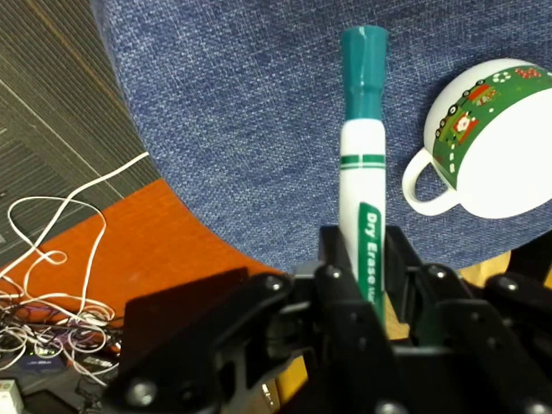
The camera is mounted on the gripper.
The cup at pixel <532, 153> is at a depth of 336 millimetres.
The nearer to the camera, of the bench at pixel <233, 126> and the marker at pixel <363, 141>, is the marker.
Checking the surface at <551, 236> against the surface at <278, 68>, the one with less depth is the surface at <278, 68>.
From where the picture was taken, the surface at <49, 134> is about 1154 millimetres away.
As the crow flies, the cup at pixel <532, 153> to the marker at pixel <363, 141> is 248 millimetres.
